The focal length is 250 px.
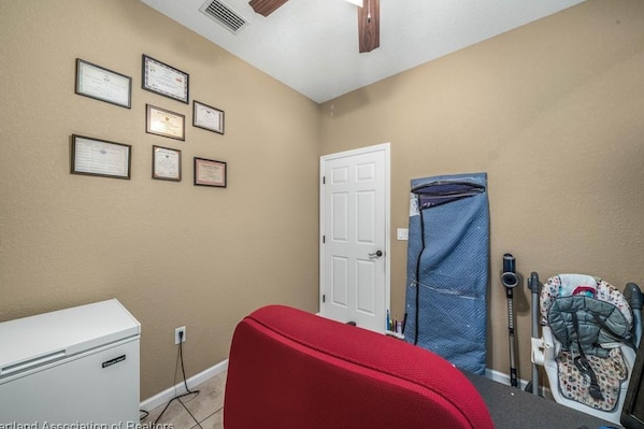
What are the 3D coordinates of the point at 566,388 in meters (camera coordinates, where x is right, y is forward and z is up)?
(1.48, 1.52, -1.05)

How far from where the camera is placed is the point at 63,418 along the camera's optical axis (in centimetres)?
107

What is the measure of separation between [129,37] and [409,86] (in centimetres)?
233

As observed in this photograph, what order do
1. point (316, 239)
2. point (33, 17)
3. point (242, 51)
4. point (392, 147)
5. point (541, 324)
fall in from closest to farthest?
point (33, 17) → point (541, 324) → point (242, 51) → point (392, 147) → point (316, 239)

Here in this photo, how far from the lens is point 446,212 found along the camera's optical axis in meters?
2.19

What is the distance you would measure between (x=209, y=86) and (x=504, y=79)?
96.4 inches

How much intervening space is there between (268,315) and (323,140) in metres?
2.87

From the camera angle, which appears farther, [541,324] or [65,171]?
[541,324]

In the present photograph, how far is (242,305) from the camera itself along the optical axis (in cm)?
233

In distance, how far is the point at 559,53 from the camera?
5.89 feet

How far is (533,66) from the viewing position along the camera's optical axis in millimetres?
1888

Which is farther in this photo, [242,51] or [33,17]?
[242,51]

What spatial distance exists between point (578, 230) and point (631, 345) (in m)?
0.71

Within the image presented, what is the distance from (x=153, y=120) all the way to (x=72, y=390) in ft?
5.18

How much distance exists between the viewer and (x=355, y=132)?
286 cm

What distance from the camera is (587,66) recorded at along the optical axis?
1.71 meters

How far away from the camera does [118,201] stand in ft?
5.32

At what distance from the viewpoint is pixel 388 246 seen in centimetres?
262

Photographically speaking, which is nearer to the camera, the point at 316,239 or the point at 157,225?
the point at 157,225

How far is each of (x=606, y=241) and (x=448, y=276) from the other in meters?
1.01

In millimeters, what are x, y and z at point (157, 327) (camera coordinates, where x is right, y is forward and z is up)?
(-1181, 1800, -808)

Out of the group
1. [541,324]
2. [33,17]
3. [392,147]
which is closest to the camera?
[33,17]

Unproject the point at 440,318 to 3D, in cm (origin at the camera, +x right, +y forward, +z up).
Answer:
(102, 214, -89)
